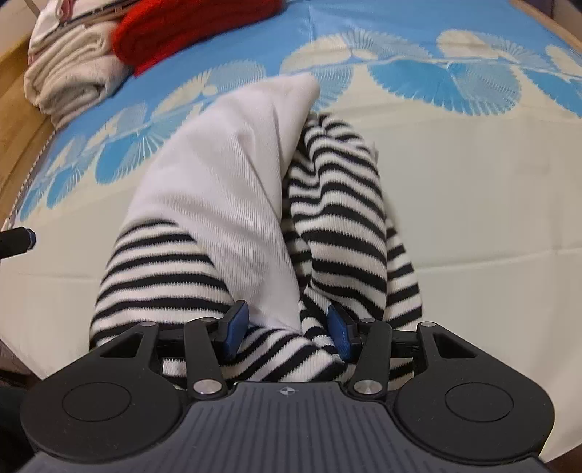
distance from camera to the spot at x=218, y=167 (millimetres):
154
measured distance the spot at x=370, y=66 to the spot at x=202, y=446 (millimetres):
475
est. distance the spot at x=500, y=108 to the spot at x=277, y=124 (millimetres):
322
depth reading for the spot at x=519, y=263 (millimetres):
177
